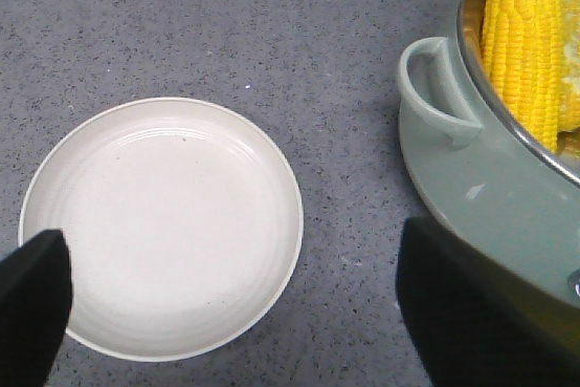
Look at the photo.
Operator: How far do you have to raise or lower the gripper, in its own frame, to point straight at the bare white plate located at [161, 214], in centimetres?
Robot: You'd move 12.7 cm down.
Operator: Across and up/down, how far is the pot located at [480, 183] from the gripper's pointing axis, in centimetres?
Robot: It's 15.1 cm right and 7.5 cm down in the gripper's frame.
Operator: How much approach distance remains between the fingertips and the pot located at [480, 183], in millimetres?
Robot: 177 mm.
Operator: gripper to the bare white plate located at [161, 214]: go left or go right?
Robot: My answer: left.
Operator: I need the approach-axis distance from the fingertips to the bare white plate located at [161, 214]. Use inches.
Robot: 9.1 in along the approach axis.
